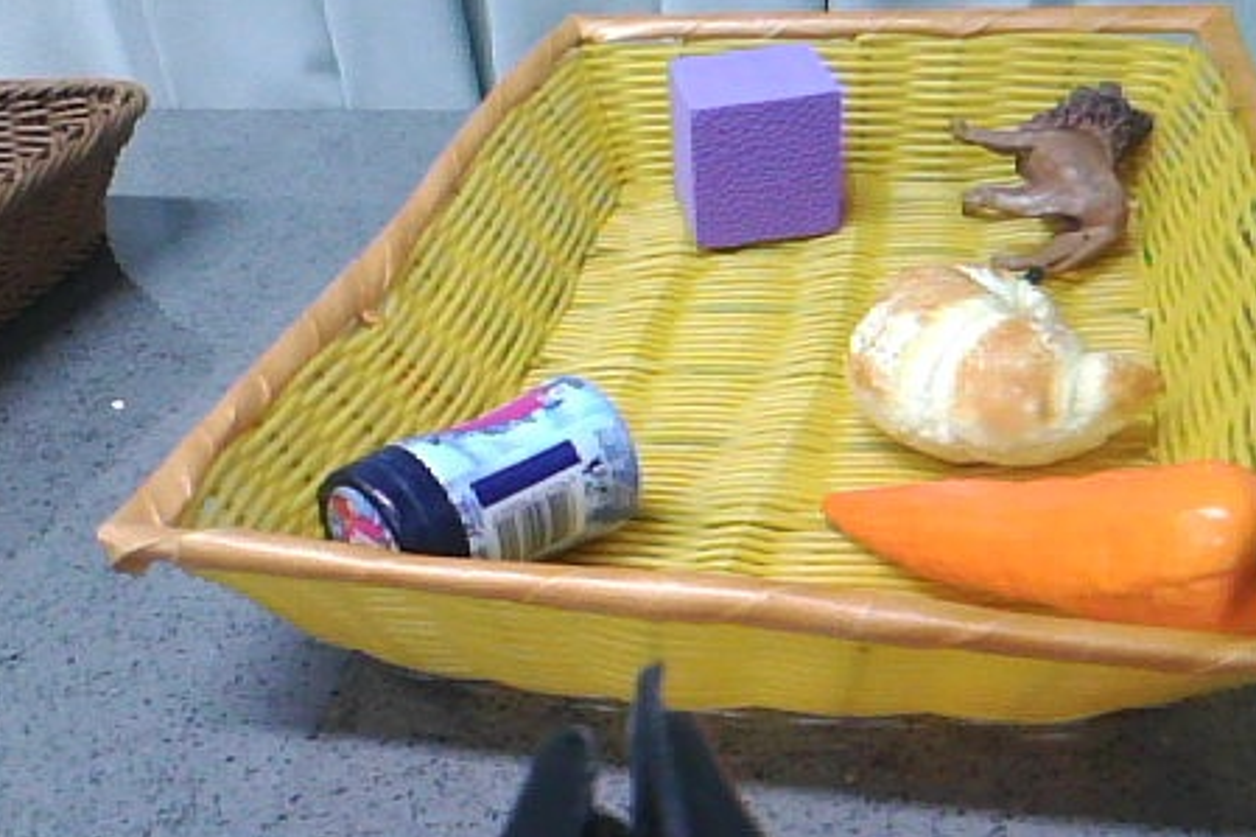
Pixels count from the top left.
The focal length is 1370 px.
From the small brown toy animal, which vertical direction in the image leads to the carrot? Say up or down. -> Down
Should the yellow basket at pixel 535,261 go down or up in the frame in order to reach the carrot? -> Down
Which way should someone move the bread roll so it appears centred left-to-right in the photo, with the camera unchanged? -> Left
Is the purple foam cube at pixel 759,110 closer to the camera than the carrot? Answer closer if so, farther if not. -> Farther
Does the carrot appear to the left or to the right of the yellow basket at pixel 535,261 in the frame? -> Right
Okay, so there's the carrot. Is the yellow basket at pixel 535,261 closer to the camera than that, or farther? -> Farther
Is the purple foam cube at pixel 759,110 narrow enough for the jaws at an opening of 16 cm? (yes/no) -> Yes
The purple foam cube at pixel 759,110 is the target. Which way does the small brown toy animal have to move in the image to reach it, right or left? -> Left
